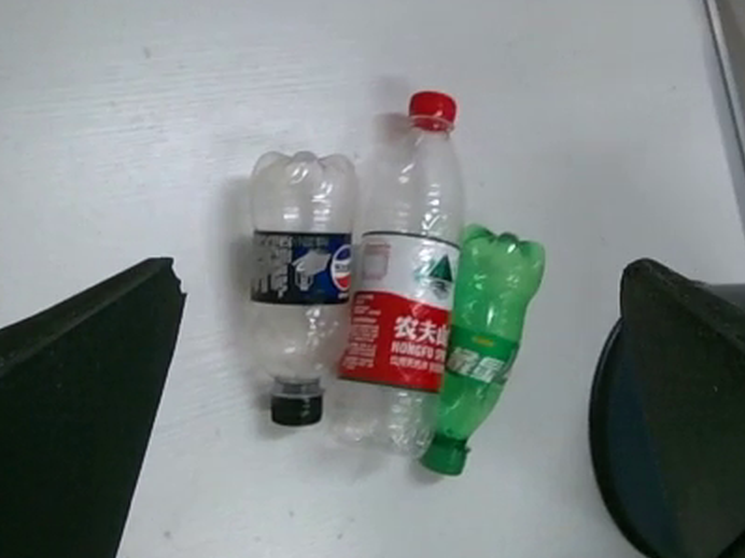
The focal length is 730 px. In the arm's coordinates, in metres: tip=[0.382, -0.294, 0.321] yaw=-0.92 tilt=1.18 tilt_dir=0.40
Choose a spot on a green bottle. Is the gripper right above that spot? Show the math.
Green bottle: at (499, 280)
Spot straight below the gripper: (141, 326)
Offset right in the picture: about 0.206 m
Offset up in the picture: about 0.029 m
Picture right, in the arm's axes = (cos(yaw), sin(yaw)) = (cos(-0.92), sin(-0.92)) = (0.606, -0.796)
Picture up, in the arm's axes = (-sin(yaw), cos(yaw)) = (0.796, 0.606)
Move = offset right * picture right + offset up * picture up = 0.206 * (0.606, -0.796) + 0.029 * (0.796, 0.606) = (0.148, -0.146) m
Goal = tip + move = (0.382, -0.294) + (0.148, -0.146) = (0.530, -0.440) m
Distance to move = sqrt(0.148^2 + (-0.146)^2) = 0.208 m
Lined up (within 0.02 m)? 0.208 >= 0.02, so no
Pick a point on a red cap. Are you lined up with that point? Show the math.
Red cap: at (428, 107)
Spot straight below the gripper: (141, 326)
Offset right in the picture: about 0.161 m
Offset up in the picture: about 0.142 m
Picture right, in the arm's axes = (cos(yaw), sin(yaw)) = (cos(-0.92), sin(-0.92)) = (0.606, -0.796)
Picture up, in the arm's axes = (-sin(yaw), cos(yaw)) = (0.796, 0.606)
Move = offset right * picture right + offset up * picture up = 0.161 * (0.606, -0.796) + 0.142 * (0.796, 0.606) = (0.211, -0.042) m
Goal = tip + move = (0.382, -0.294) + (0.211, -0.042) = (0.593, -0.336) m
Distance to move = sqrt(0.211^2 + (-0.042)^2) = 0.215 m
Lined up (within 0.02 m)? 0.215 >= 0.02, so no
